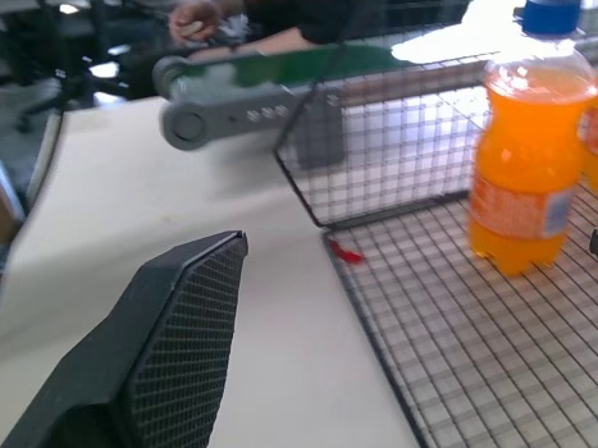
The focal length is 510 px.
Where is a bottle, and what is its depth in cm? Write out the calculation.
Position in the image: (539, 83)
Edge pixels: (488, 127), (578, 139)
Size in pixels = √((578 − 488)² + (139 − 127)²) = 91 px
True size ≈ 4.9 cm
Distance from the camera = focal length × true size ÷ size in pixels = 510 × 4.9 ÷ 91 = 27.5 cm
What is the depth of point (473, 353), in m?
0.276
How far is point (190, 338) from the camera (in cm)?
7.1
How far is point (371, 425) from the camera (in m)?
0.243
